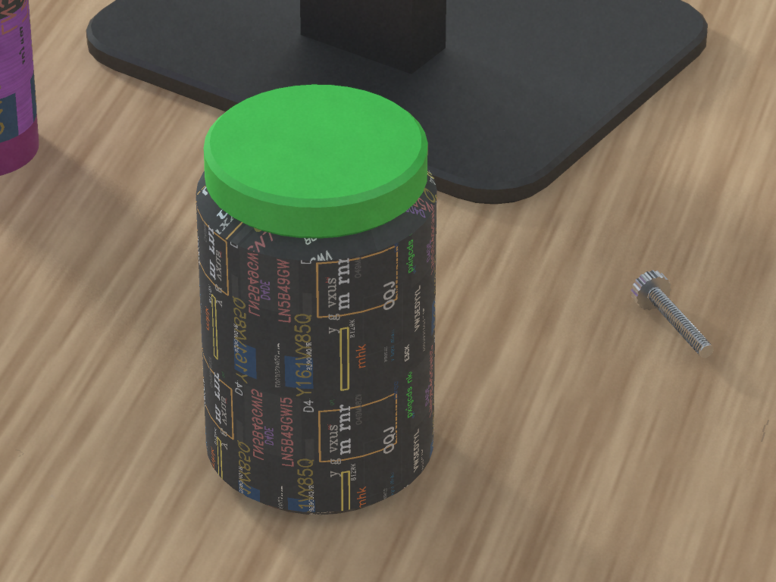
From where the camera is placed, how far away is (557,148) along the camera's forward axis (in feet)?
3.983

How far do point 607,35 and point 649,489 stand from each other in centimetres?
28.5

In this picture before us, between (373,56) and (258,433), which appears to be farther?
(373,56)

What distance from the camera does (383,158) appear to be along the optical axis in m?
0.991

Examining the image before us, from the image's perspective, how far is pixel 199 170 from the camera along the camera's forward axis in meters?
1.220

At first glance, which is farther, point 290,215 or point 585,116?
point 585,116

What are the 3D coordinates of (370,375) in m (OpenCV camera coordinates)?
(-0.006, 0.027, 1.011)

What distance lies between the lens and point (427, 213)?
100.1 cm

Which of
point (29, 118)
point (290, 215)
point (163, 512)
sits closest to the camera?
point (290, 215)

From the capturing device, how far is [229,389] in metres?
1.025

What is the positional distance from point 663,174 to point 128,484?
27.4 cm

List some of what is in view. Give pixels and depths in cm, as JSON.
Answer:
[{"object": "jar", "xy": [317, 298], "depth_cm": 98.8}]

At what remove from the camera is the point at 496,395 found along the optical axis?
1.101 metres

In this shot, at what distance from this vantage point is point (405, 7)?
1.244 m

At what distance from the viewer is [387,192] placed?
97.9cm

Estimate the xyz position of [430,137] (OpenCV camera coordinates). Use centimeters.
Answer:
(1.7, -6.0, 122.1)

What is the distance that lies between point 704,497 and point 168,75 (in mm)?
325

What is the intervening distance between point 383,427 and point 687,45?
12.45 inches
